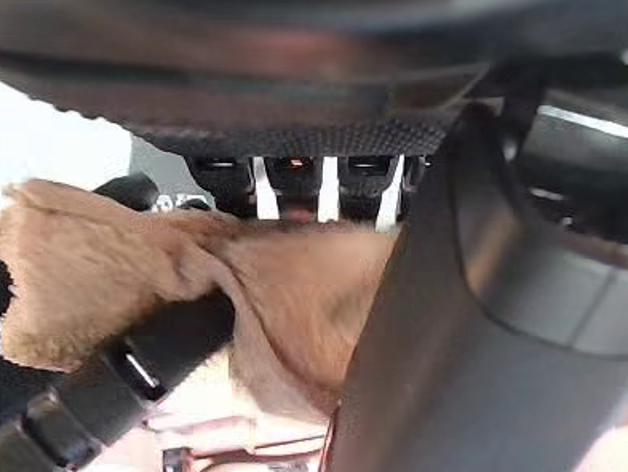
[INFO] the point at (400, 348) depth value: 7 cm
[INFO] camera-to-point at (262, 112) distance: 7 cm
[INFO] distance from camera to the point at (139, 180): 19 cm
